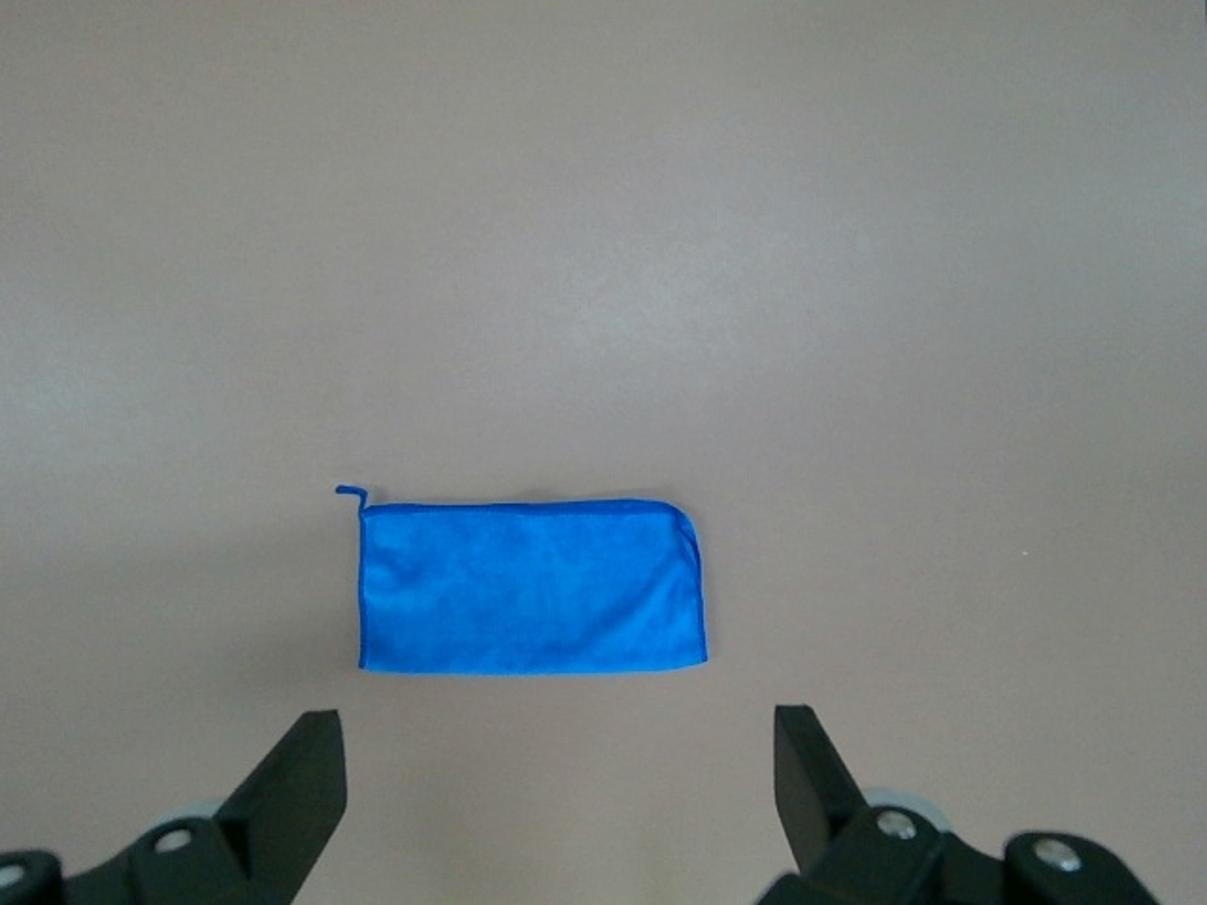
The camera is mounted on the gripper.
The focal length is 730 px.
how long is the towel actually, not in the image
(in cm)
Somewhere around 29.8 cm.
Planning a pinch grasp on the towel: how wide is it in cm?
I'd say 15.3 cm.
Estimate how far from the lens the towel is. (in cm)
Roughly 63.7 cm from the viewpoint.
